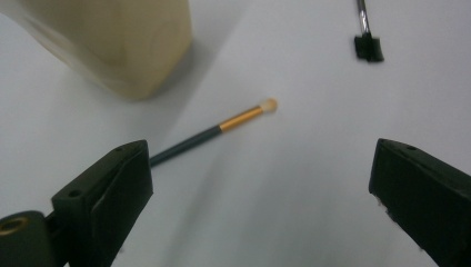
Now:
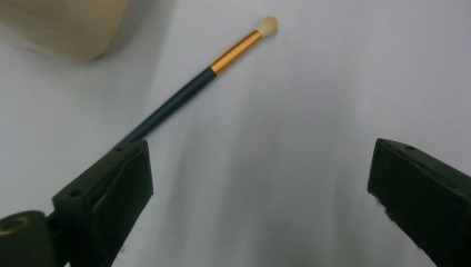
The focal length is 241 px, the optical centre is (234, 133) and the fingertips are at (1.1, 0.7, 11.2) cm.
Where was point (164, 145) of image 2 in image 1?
[171, 175]
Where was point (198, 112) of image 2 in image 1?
[203, 156]
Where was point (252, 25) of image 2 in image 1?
[258, 101]
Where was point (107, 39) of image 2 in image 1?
[150, 89]
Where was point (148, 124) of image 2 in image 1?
[162, 156]
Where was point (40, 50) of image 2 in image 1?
[103, 87]
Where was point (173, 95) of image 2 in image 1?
[187, 139]
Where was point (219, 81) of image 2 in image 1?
[223, 136]
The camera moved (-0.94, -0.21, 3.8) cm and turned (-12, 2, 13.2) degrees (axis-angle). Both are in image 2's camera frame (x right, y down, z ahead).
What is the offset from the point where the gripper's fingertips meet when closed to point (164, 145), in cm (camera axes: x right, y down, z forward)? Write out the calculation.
In image 1: (171, 175)
Lens distortion: small
Without the rotation = (171, 175) rotated by (12, -2, -13.2) degrees = (169, 139)
Parallax in y = 139 - 145 = -6 px, too small to triangulate
Depth ~ 13.7 cm
Right of the camera = (x - centre x) * depth / focal length = (164 - 234) * 13.7 / 241 = -4.0 cm
Down from the camera = (y - centre y) * depth / focal length = (145 - 133) * 13.7 / 241 = 0.7 cm
From the fingertips = (right, down, depth) - fingertips = (-4.0, 0.7, 13.7) - (1.1, 0.7, 11.2) = (-5.1, 0.0, 2.5) cm
Between the fingers? no
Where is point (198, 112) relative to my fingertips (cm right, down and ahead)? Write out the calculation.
In image 1: (203, 156)
Lens distortion: small
Without the rotation = (203, 156) rotated by (12, -2, -13.2) degrees = (195, 113)
Parallax in x = 195 - 198 = -3 px, too small to triangulate
Depth ~ 14.0 cm
Right of the camera = (x - centre x) * depth / focal length = (198 - 234) * 14.0 / 241 = -2.1 cm
Down from the camera = (y - centre y) * depth / focal length = (112 - 133) * 14.0 / 241 = -1.2 cm
From the fingertips = (right, down, depth) - fingertips = (-2.1, -1.2, 14.0) - (1.1, 0.7, 11.2) = (-3.2, -1.9, 2.8) cm
Between the fingers? no
